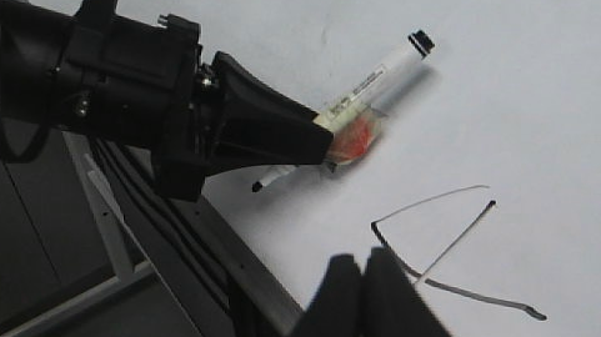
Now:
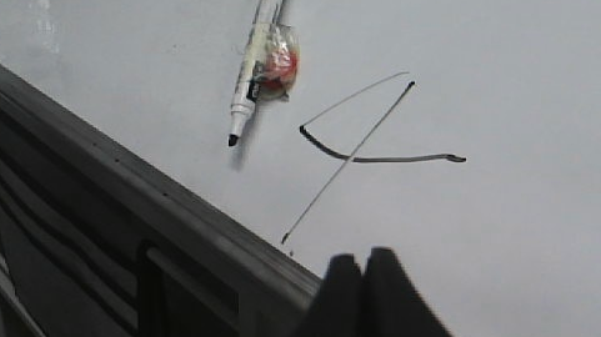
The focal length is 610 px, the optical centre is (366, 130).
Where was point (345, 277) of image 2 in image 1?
on the gripper
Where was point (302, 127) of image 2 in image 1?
[375, 224]
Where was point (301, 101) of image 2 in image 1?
[374, 191]
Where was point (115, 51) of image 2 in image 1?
hidden
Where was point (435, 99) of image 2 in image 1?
[517, 230]
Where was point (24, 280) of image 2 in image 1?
[131, 221]
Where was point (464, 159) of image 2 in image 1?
[544, 317]
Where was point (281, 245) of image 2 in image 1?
out of view
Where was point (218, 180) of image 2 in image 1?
[291, 263]
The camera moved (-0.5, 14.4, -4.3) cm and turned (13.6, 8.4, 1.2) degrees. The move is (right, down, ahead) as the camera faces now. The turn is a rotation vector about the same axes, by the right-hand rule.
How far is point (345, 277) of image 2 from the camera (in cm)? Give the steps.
In image 1: it moves with the camera, so can't triangulate
Depth: about 10.1 cm
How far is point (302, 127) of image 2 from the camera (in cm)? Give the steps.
In image 1: (375, 224)
Lens distortion: small
With the camera's turn undone = (375, 224) rotated by (-13.6, -8.4, -1.2) degrees = (286, 384)
Shift in y = 384 - 127 = 257 px
Pixels from centre = 384 - 130 = 254 px
Depth = (focal length * move down - pixels from centre * move ahead) / shift = (610 * 14.4 - 254 * (-4.3)) / 257 = (8784 - (-1092.2)) / 257 = 9876.2 / 257 = 38.4 cm
